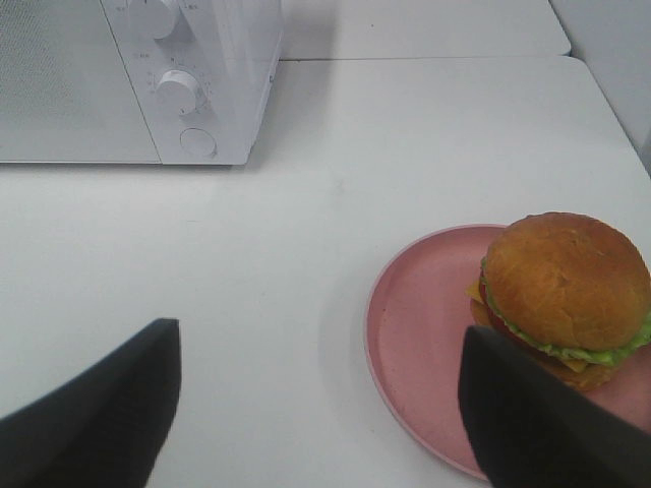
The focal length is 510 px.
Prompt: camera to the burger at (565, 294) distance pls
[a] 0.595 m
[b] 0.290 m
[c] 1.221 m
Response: [b]

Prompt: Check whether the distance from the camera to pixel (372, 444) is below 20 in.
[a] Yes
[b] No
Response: [a]

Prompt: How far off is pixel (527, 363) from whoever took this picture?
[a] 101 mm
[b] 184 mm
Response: [a]

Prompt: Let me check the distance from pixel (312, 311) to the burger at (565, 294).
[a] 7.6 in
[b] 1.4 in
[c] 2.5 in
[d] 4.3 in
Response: [a]

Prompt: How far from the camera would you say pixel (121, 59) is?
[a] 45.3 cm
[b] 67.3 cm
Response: [a]

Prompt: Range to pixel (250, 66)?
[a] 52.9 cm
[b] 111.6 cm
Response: [a]

